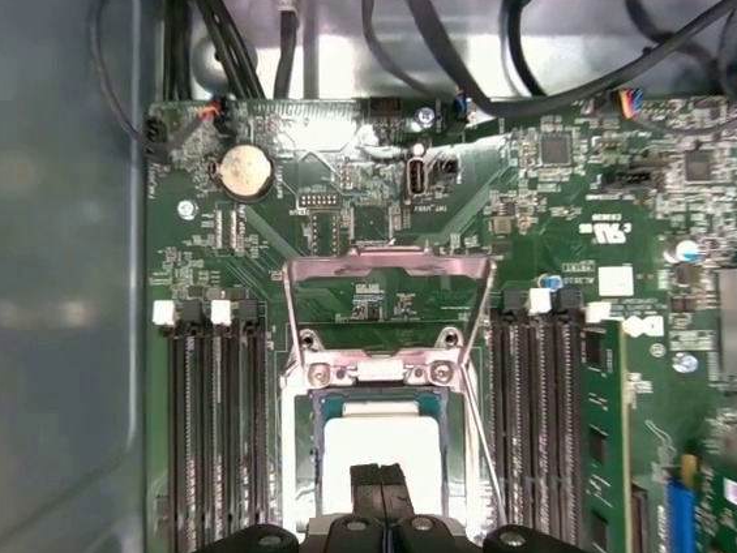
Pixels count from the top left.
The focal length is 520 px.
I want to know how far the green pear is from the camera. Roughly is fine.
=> I can't tell, because I don't see any green pear.
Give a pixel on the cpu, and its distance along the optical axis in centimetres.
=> 380,438, 19 centimeters
